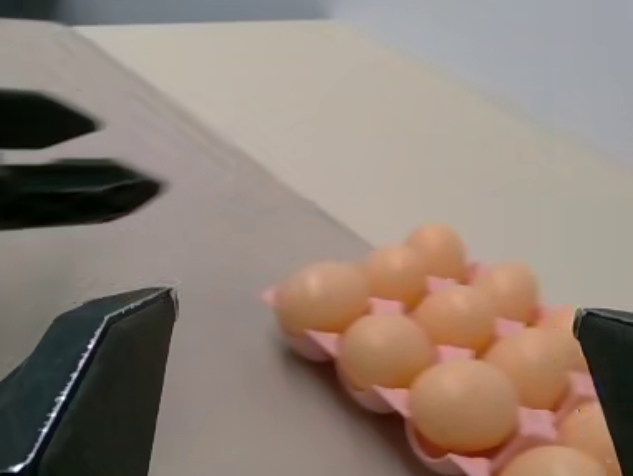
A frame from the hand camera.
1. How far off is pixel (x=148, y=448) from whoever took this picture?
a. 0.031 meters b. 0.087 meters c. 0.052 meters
b.
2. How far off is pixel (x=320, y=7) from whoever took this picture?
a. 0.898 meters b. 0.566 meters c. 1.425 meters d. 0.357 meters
a.
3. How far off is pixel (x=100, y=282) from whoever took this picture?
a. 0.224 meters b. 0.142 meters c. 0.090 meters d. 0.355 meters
d.
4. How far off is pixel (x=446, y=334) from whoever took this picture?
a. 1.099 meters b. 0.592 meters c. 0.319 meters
c.
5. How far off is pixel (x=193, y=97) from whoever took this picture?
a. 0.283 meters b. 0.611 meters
b.
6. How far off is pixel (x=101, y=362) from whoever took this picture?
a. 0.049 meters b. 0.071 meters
b.
